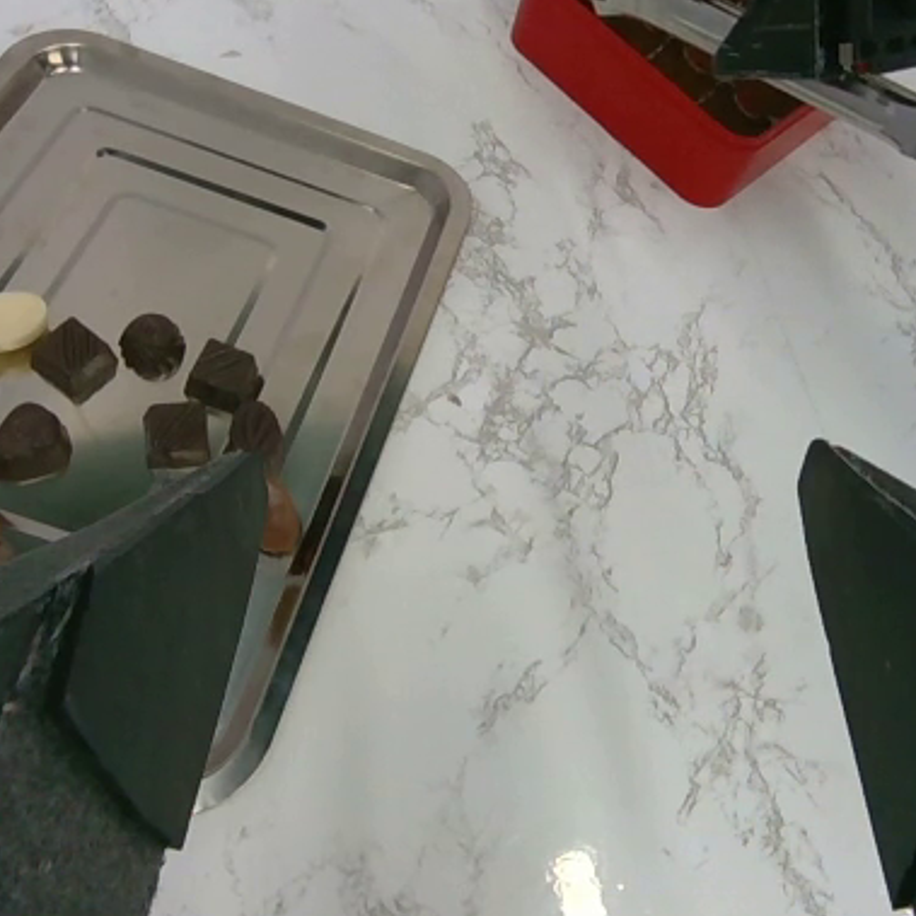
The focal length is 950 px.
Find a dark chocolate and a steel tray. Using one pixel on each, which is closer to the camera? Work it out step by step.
Dark chocolate: pixel (151, 341), depth ≈ 43.0 cm
Steel tray: pixel (114, 182), depth ≈ 48.3 cm
Comparison: 43.0 < 48.3
Closer to the camera: dark chocolate
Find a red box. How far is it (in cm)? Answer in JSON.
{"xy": [709, 160], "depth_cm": 54.9}
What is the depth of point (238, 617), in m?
0.137
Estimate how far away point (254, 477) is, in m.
0.148
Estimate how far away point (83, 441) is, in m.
0.412
